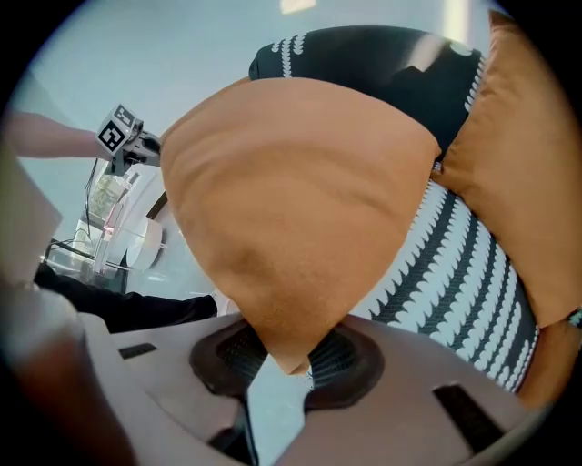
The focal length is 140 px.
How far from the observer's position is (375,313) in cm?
14.4

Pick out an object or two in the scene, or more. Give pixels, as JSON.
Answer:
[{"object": "cushion", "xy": [300, 201]}]

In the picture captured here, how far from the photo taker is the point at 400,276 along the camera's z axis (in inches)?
5.99

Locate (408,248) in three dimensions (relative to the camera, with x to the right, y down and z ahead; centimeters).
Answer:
(16.7, 1.5, 16.2)

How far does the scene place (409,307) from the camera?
0.435 feet

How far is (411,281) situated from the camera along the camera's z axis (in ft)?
0.47

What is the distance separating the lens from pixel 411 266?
0.15 m

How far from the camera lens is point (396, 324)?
13.0cm

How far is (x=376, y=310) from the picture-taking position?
0.14m

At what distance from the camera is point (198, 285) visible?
74.9cm

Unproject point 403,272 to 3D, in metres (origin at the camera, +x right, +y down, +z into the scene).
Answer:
(0.150, 0.047, 0.153)
